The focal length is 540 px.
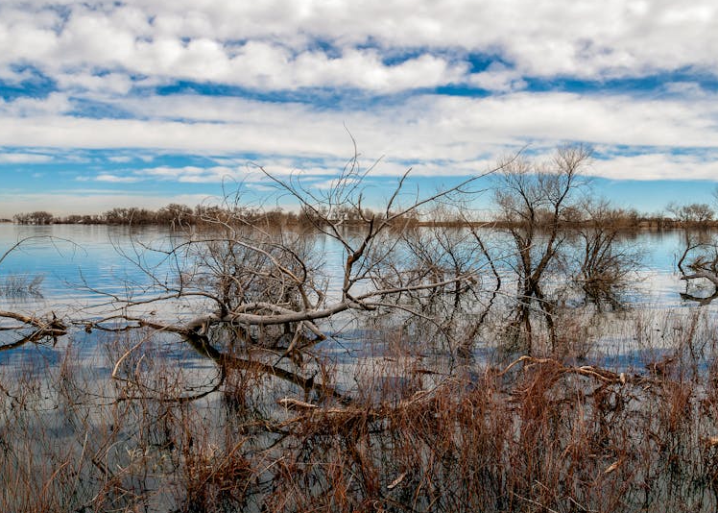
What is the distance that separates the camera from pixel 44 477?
527 centimetres

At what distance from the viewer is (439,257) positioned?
2250 cm

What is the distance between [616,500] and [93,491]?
4784mm

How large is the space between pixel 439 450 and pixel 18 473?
3.93 metres

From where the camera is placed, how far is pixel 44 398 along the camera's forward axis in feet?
27.2

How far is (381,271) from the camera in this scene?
75.2 feet

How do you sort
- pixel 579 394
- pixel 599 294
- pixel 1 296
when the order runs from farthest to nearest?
pixel 599 294
pixel 1 296
pixel 579 394

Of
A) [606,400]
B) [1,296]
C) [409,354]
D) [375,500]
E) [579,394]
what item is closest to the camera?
[375,500]

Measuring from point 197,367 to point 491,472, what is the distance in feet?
22.8

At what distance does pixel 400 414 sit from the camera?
6601 mm

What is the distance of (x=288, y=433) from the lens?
6.64 meters

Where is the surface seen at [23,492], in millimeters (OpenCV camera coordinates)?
(-2747, 1934, 4587)

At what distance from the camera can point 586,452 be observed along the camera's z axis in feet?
16.9

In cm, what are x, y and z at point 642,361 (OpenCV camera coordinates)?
(571, 212, 1074)

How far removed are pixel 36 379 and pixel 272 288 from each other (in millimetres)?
5915

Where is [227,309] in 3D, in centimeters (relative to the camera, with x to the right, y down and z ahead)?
(-280, 114, 1180)

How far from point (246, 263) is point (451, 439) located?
10.9m

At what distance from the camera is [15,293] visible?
64.0 ft

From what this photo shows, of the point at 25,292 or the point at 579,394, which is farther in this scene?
the point at 25,292

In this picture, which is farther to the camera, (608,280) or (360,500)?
(608,280)

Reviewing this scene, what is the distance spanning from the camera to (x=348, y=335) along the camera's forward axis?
45.9 feet

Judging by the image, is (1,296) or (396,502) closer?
(396,502)

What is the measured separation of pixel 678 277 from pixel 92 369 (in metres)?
31.9
